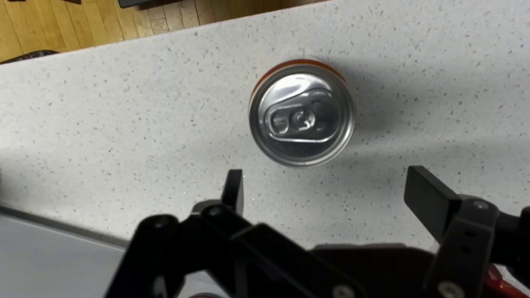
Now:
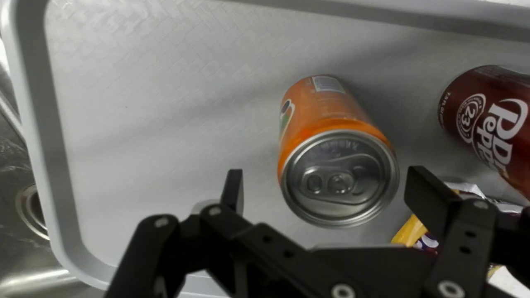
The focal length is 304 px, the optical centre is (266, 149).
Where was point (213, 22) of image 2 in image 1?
[10, 228]
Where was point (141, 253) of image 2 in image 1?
on the gripper
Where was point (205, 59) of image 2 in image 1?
[7, 248]
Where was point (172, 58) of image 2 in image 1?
out of view
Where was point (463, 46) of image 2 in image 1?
hidden
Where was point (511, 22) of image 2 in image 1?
hidden
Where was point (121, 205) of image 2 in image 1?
out of view
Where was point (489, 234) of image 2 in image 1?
on the gripper
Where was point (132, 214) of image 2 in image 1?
out of view
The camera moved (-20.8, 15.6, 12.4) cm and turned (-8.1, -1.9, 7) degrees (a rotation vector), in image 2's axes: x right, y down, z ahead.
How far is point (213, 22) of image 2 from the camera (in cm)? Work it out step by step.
Same point in image 1: (10, 228)
Lens distortion: small
With the camera's turn undone = (10, 228) rotated by (8.1, 1.9, -7) degrees = (43, 210)
Parallax in y = 210 - 22 = 188 px
Pixels from centre = 210 - 149 = 61 px
Depth = (focal length × move down - pixels from centre × move ahead) / parallax = (304 × 15.6 - 61 × 12.4) / 188 = (4742.4 - 756.4) / 188 = 3986 / 188 = 21.2 cm
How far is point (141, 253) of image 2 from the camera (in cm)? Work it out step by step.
Same point in image 1: it moves with the camera, so can't triangulate
Depth ≈ 9.3 cm
